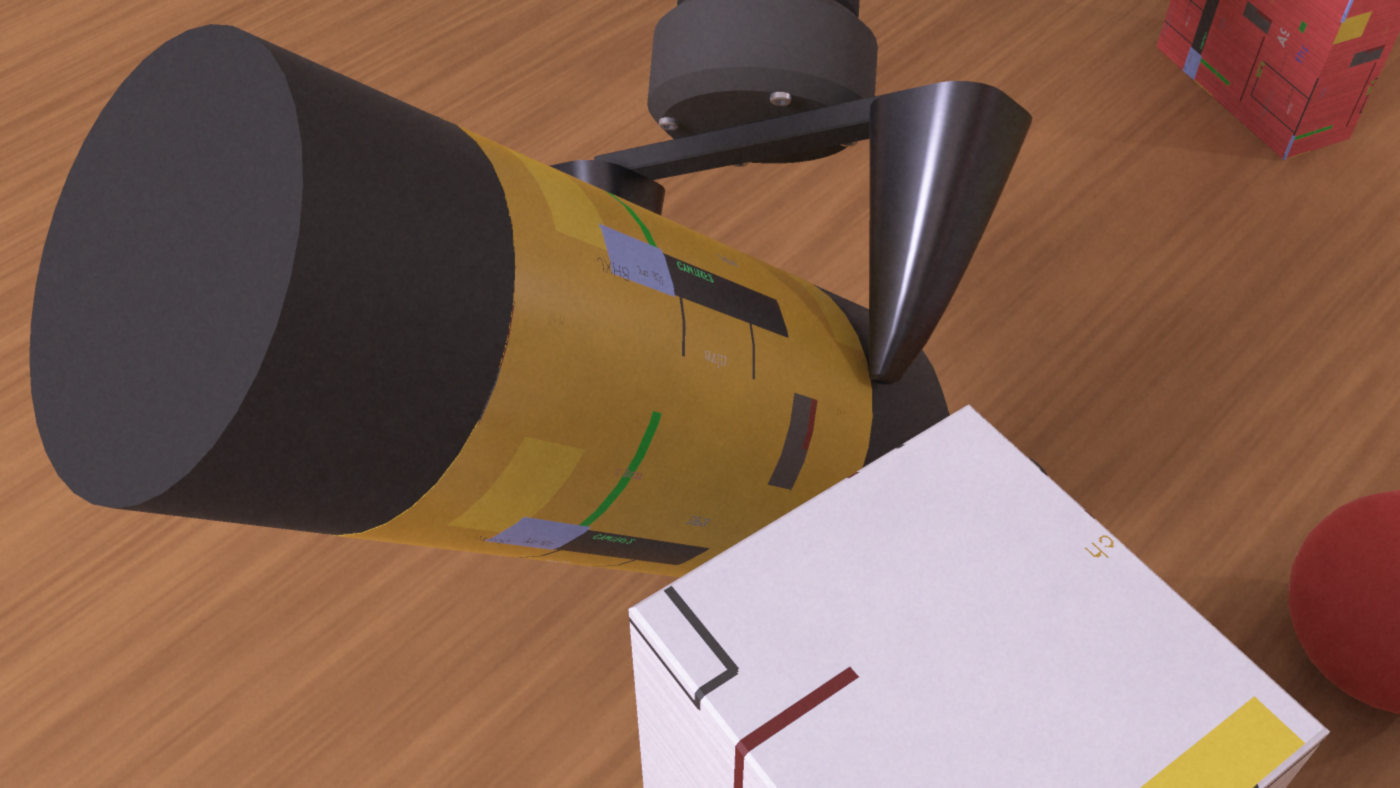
Does the camera see point (440, 209) at a greater distance than point (1251, 45)? no
Can you tell how far point (1390, 509) is from the camera? 38.5 cm
Tell me the depth offset from the bottle located at (423, 334) to point (15, 328). 31.8 cm
Which is farther away in this picture, point (1296, 73) or point (486, 167)? point (1296, 73)
What's the camera depth reading for point (1311, 128)? 56.7 cm
